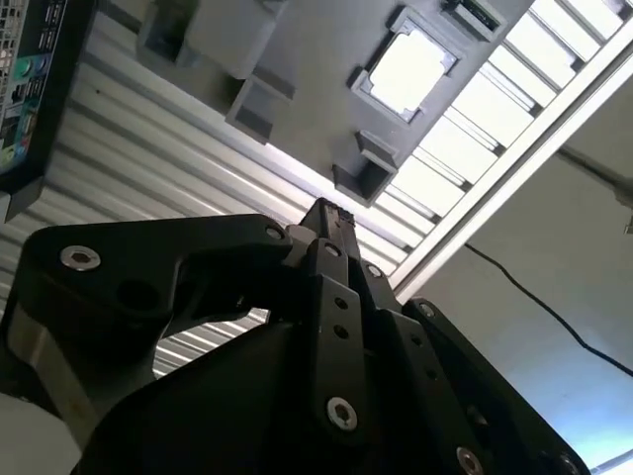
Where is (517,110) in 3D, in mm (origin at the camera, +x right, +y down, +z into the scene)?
(162, -102, 312)

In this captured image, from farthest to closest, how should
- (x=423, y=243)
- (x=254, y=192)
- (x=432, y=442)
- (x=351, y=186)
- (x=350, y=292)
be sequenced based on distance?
(x=423, y=243), (x=254, y=192), (x=351, y=186), (x=350, y=292), (x=432, y=442)

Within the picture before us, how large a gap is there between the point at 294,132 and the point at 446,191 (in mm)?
145

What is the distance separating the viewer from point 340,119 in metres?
0.308

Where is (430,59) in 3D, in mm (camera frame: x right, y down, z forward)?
(80, -124, 272)

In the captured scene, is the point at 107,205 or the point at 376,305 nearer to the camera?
the point at 376,305

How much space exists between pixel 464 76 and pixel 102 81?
0.899ft

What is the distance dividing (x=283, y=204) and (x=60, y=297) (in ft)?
0.955

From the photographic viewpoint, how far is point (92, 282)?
67 millimetres

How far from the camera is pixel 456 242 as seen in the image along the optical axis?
375 millimetres

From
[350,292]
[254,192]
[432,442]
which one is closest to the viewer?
[432,442]

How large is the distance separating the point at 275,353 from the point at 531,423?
61mm

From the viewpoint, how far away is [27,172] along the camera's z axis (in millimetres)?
303

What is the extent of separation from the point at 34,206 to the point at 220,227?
0.344 metres

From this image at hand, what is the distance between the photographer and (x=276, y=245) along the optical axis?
0.338ft

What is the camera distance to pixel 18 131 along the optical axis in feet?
0.906

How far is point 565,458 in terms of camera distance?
3.18 inches

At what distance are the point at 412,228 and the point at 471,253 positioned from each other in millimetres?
399

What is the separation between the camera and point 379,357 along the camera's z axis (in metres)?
0.091

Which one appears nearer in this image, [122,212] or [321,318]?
[321,318]

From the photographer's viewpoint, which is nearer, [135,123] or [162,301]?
[162,301]

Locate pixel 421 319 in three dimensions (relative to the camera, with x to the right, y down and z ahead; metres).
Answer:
(0.031, 0.024, 0.112)

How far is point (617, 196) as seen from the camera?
48.4cm
